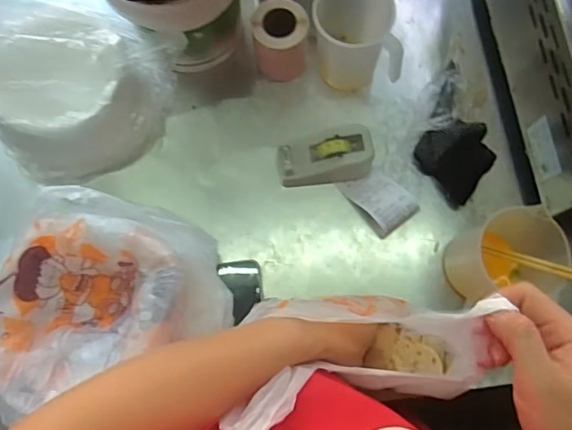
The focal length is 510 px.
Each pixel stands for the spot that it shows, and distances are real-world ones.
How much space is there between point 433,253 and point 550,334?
32.4 centimetres

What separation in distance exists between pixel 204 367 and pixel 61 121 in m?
0.327

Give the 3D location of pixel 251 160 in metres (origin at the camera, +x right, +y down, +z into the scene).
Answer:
(-0.045, -0.071, 0.658)

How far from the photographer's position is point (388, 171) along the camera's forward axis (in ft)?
2.111

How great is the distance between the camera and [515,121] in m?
0.649

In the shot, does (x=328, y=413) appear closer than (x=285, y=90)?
Yes

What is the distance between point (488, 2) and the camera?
0.654 meters

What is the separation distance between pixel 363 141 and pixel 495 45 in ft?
0.750

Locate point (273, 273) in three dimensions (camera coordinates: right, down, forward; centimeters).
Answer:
(-1.5, 7.1, 63.1)

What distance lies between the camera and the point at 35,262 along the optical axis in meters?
0.532

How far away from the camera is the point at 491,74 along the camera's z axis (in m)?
0.685

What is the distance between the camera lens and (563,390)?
278mm

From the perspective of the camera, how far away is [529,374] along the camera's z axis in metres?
0.284

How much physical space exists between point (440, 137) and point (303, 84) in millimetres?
194

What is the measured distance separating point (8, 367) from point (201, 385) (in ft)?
0.820

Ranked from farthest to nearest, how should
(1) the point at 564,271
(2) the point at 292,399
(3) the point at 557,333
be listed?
1. (1) the point at 564,271
2. (2) the point at 292,399
3. (3) the point at 557,333

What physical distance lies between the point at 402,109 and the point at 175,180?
303mm

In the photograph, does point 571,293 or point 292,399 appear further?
point 571,293

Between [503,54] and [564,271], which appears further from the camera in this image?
[503,54]

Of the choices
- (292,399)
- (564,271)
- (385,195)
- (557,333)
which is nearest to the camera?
(557,333)

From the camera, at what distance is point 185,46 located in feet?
1.873

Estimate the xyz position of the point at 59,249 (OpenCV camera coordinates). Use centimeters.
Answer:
(-23.2, 3.4, 53.1)

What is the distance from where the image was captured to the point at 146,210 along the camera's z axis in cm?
58.9
